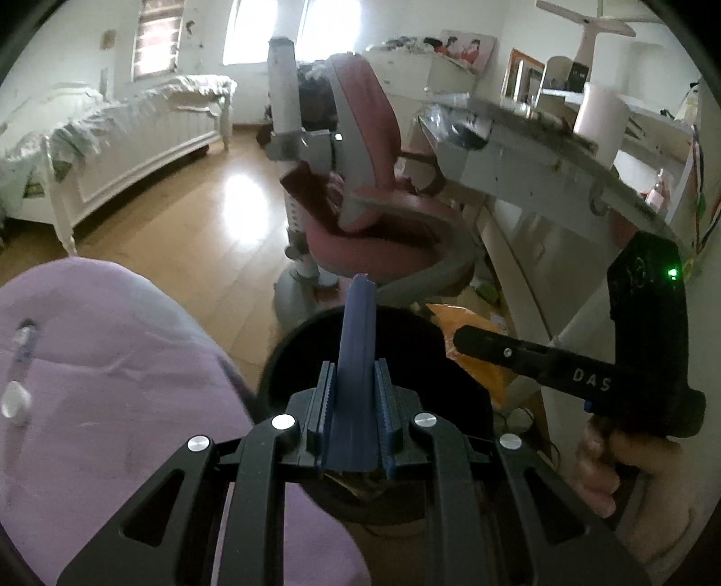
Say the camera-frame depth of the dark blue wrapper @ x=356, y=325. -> Roughly 13.2 cm from the viewpoint.
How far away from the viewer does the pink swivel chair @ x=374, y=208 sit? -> Looks like 43.8 cm.
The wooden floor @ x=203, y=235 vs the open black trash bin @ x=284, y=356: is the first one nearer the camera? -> No.
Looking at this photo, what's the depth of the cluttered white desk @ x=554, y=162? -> Estimated at 25.2 cm.
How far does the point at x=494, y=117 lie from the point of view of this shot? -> It's about 20.6 cm away.
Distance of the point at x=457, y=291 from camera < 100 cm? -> Yes.
